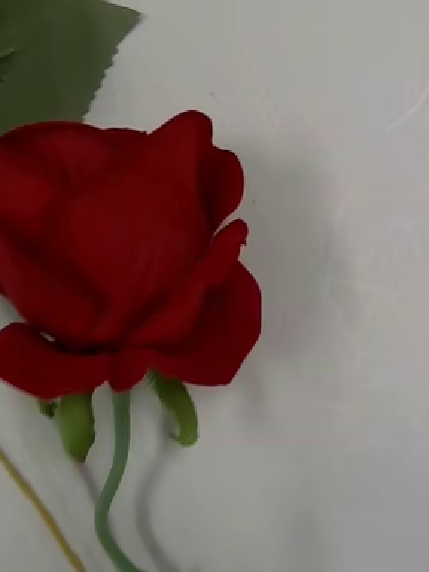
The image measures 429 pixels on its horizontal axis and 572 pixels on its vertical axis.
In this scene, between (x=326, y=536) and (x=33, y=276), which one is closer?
(x=33, y=276)

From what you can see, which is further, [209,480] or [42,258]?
[209,480]

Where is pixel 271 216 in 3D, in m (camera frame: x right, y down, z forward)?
(0.018, -0.022, 0.187)

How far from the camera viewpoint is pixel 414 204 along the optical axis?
181 millimetres

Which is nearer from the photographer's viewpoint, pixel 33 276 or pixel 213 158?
pixel 33 276

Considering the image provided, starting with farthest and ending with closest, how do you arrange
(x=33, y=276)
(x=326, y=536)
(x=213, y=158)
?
(x=326, y=536), (x=213, y=158), (x=33, y=276)

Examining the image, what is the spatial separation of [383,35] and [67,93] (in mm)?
102

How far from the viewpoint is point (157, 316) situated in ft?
0.464

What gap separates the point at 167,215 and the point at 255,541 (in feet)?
0.368

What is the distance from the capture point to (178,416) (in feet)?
0.534

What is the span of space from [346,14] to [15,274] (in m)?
0.129

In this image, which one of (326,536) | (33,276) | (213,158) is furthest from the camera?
(326,536)

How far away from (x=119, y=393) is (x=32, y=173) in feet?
0.285

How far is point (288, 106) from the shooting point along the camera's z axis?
7.39 inches

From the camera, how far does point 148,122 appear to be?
7.65 inches

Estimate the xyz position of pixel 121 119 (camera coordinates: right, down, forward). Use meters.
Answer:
(-0.031, -0.055, 0.196)

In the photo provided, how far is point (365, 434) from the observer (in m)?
0.181

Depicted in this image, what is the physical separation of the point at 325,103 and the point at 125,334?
99 mm

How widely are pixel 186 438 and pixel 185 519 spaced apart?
40mm

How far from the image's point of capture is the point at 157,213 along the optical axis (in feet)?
0.446

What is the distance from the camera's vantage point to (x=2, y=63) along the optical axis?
0.197 metres

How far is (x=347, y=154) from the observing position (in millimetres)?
185

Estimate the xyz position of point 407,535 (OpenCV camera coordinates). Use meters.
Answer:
(0.059, 0.077, 0.178)
